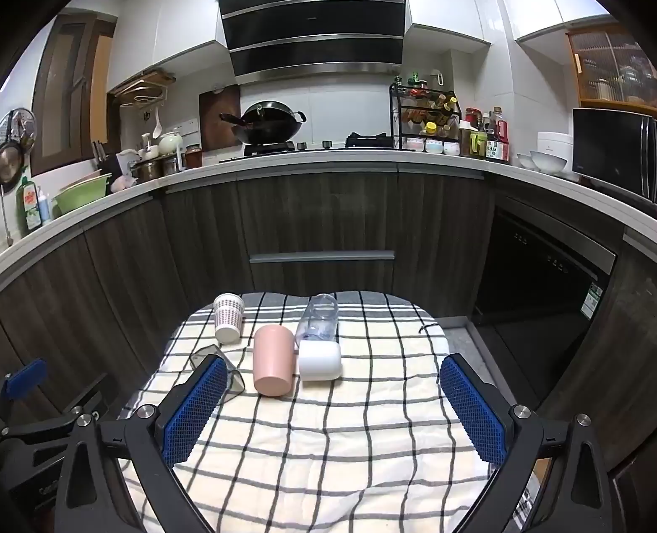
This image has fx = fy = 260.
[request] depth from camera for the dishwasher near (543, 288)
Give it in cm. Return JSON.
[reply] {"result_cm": 56}
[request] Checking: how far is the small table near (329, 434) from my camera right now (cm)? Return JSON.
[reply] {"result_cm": 30}
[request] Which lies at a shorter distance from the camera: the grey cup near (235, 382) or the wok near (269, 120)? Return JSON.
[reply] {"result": "grey cup"}
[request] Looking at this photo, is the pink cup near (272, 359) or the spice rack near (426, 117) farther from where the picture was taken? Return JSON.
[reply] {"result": "spice rack"}
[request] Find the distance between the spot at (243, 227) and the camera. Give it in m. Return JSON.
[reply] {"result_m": 0.98}
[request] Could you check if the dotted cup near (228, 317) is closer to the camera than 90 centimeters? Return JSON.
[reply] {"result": true}
